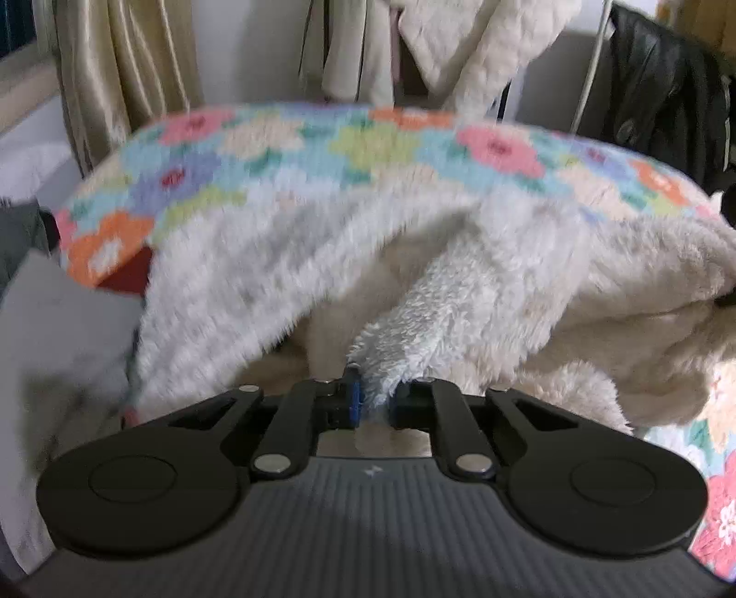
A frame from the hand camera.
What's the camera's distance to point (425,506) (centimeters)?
Close to 5.0 cm.
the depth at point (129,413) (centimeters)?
About 22.7 cm from the camera.
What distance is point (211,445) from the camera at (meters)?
About 0.062 m.
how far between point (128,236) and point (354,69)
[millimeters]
658 mm
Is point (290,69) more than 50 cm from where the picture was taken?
yes
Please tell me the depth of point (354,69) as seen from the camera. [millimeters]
Close to 738 mm.
